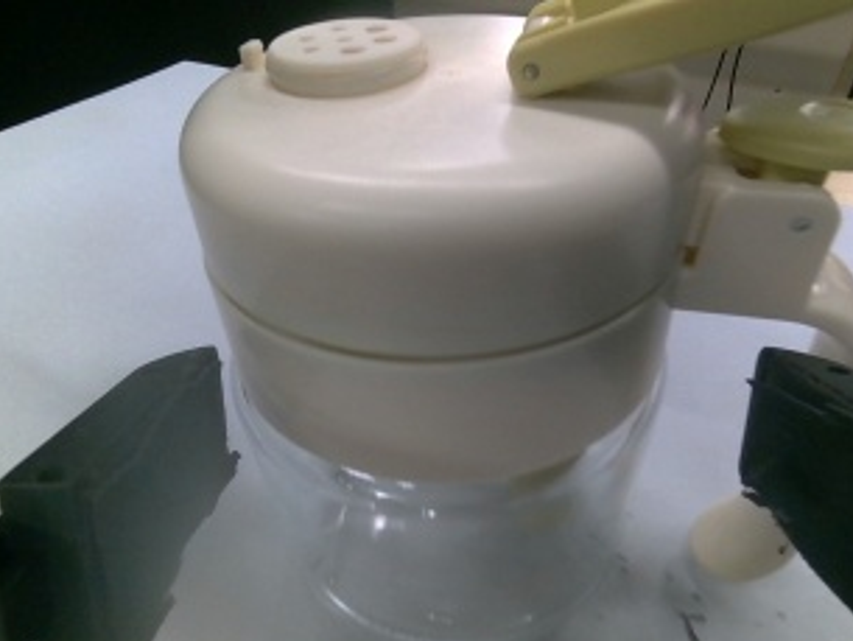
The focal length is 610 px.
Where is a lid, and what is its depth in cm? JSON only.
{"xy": [440, 216], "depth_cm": 6.4}
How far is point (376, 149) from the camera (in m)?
0.067
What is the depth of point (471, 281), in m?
0.067
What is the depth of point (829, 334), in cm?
8.6
